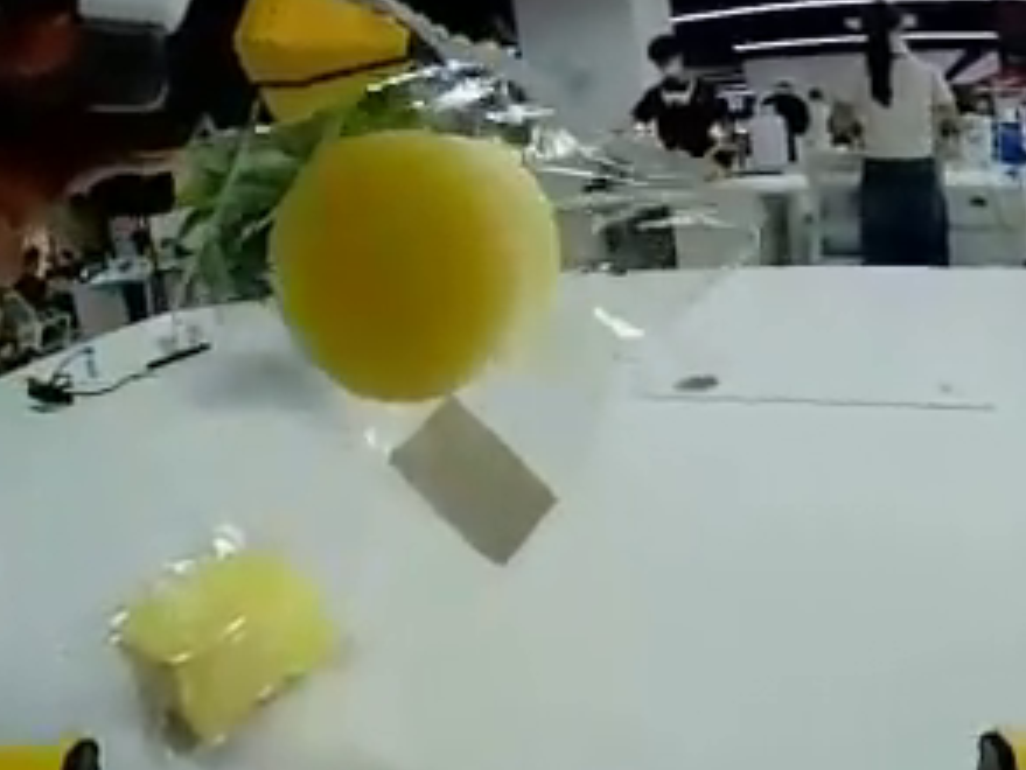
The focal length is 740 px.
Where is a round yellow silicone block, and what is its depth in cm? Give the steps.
Location: (414, 243)
Opposite edges: (414, 131), (414, 400)
Apparent span = 400 − 131 = 269 px
Actual span ≈ 7.2 cm
Depth = focal length × actual span ÷ apparent span = 740 × 7.2 ÷ 269 = 19.8 cm
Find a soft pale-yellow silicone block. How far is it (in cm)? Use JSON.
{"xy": [229, 631], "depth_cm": 28.8}
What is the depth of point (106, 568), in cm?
44.4
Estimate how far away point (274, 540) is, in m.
0.457
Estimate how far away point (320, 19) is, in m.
0.177
